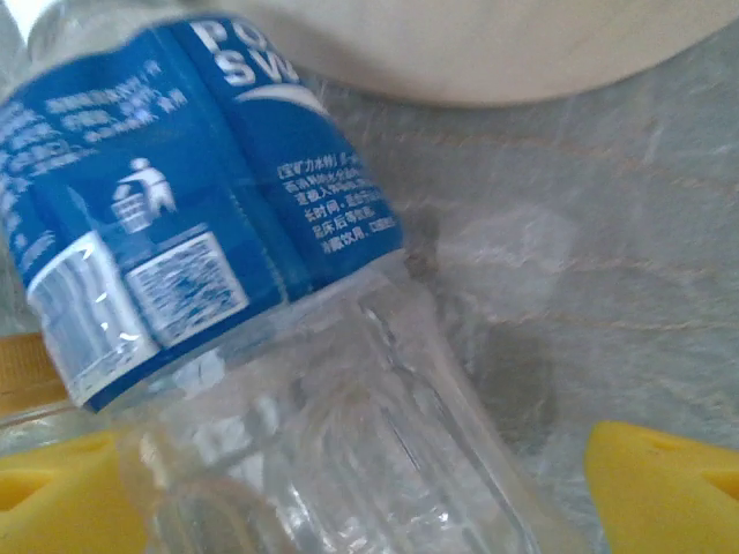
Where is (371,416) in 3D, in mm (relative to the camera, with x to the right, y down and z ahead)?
(-1, 38, 119)

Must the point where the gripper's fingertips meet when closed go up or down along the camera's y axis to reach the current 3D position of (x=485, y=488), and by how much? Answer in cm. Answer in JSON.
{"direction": "down", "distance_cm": 2.4}

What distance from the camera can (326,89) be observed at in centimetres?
12.2

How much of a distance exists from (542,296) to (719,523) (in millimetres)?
69

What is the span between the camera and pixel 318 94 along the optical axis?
12.2 centimetres

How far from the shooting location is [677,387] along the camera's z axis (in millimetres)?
123

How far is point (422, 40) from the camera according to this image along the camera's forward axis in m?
0.111

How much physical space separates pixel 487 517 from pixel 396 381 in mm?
45

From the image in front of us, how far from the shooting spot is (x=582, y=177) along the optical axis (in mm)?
122

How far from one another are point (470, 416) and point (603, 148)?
0.081 metres

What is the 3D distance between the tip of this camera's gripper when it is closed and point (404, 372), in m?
0.029

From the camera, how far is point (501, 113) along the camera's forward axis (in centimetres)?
12.1

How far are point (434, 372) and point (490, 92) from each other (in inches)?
2.94

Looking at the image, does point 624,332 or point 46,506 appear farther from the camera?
point 624,332

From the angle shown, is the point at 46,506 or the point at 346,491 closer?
the point at 46,506

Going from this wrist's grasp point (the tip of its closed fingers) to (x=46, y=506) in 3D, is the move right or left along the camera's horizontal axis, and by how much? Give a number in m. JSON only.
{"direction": "left", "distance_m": 0.045}

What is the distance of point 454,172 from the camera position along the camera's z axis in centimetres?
12.2

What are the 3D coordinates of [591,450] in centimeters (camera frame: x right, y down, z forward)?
(4.5, 3.7, 9.2)

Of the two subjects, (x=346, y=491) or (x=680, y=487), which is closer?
(x=680, y=487)

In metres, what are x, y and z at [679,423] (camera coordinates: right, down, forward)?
(0.085, 0.041, 0.124)

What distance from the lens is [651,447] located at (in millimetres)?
78

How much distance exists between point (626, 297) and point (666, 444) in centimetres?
5.3

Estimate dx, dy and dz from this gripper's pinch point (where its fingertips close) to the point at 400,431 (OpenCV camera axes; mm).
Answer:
(7, 7, 26)

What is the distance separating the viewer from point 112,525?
0.247 ft
